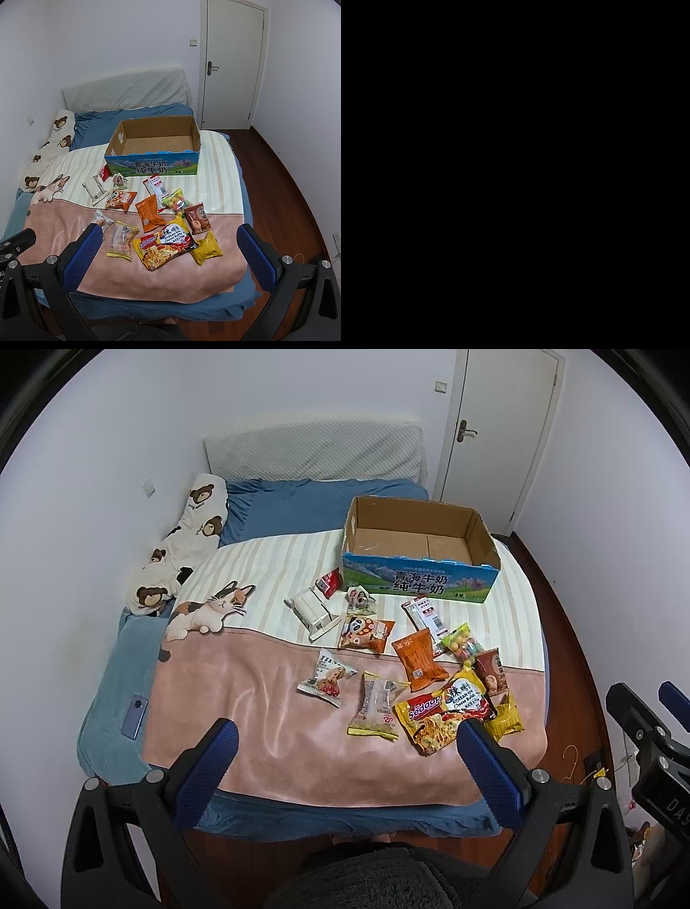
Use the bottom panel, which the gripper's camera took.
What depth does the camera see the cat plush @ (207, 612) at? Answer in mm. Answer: It's 512 millimeters away.
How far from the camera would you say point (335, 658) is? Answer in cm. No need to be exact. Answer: 48 centimeters, roughly.
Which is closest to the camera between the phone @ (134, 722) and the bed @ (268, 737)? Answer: The bed is closest.
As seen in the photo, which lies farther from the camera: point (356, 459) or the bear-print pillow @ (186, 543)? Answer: Farther: point (356, 459)
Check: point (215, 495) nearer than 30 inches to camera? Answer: no
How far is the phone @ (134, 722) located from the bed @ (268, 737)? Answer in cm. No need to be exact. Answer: ~64 centimeters
